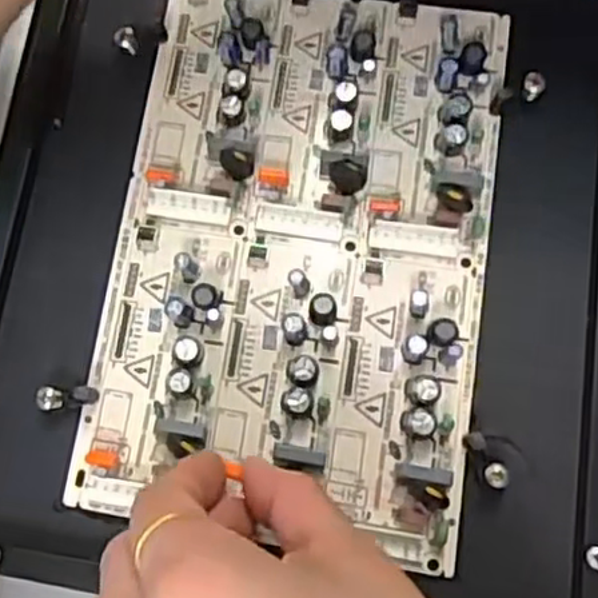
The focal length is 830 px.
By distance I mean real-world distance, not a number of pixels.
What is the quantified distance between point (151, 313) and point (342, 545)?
0.399ft

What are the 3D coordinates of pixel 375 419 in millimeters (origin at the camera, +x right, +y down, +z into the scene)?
(27, 42, 301)

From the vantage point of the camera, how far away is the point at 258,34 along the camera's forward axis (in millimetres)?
316

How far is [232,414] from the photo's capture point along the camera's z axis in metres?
0.301

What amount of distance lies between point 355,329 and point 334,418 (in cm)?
3.3

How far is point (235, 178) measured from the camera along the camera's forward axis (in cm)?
30.8

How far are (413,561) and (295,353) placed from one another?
0.080m

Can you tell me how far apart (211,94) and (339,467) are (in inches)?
5.90

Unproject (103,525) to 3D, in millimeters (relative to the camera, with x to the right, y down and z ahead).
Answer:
(-69, 80, 295)

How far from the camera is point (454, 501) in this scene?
29.5cm

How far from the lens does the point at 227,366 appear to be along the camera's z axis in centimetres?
30.4

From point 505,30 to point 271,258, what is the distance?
0.424ft

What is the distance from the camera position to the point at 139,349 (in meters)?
0.304

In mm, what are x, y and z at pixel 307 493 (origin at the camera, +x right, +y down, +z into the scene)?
(2, 56, 247)

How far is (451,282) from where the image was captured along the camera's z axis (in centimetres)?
30.9

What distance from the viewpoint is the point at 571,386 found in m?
0.330

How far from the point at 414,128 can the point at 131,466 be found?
16.4 centimetres

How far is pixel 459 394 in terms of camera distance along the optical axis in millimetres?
300
